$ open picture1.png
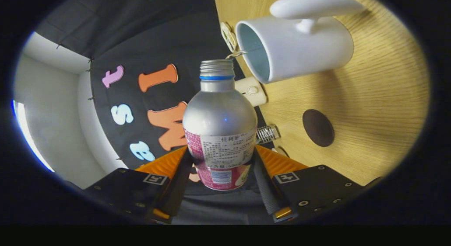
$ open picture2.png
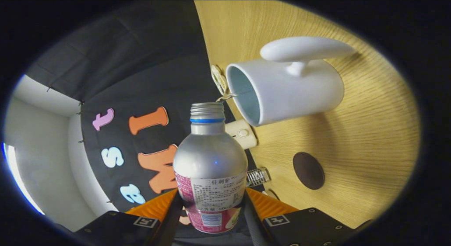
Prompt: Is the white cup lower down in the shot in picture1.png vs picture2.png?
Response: no

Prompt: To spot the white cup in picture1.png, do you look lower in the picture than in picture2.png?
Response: no

